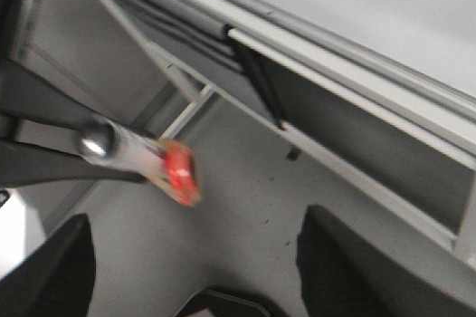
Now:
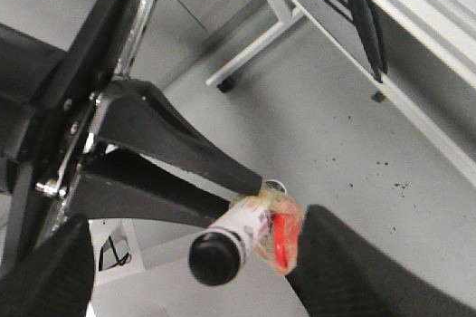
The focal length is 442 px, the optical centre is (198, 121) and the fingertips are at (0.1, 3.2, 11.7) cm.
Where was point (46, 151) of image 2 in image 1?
out of view
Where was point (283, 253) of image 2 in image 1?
[177, 177]
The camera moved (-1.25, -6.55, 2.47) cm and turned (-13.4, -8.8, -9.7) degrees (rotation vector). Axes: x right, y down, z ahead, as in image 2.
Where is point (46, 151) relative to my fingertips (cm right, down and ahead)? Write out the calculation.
Same point in image 1: out of view, so can't triangulate
Depth by eye: about 17.4 cm
Right of the camera = (x - centre x) * depth / focal length = (46 - 198) * 17.4 / 442 = -6.0 cm
Down from the camera = (y - centre y) * depth / focal length = (151 - 121) * 17.4 / 442 = 1.2 cm
Offset = (right, down, depth) - fingertips = (-6.0, 1.2, 17.4) - (0.1, 3.2, 11.7) = (-6.1, -2.0, 5.7) cm
Between the fingers? no
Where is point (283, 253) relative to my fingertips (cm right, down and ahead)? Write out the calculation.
Same point in image 1: (177, 177)
Lens distortion: small
Without the rotation = (177, 177) rotated by (13.4, 8.8, 9.7) degrees = (245, 75)
Shift in y = 75 - 253 = -178 px
Pixels from centre = 75 - 121 = -46 px
Depth = (focal length * move down - pixels from centre * move ahead) / shift = (442 * (-6.55) - (-46) * 2.47) / (-178) = (-2895.1 - (-113.62)) / (-178) = -2781.48 / (-178) = 15.6 cm
Right of the camera = (x - centre x) * depth / focal length = (283 - 198) * 15.6 / 442 = 3.0 cm
Down from the camera = (y - centre y) * depth / focal length = (253 - 121) * 15.6 / 442 = 4.7 cm
Offset = (right, down, depth) - fingertips = (3.0, 4.7, 15.6) - (0.1, 3.2, 11.7) = (2.9, 1.5, 3.9) cm
Between the fingers? no
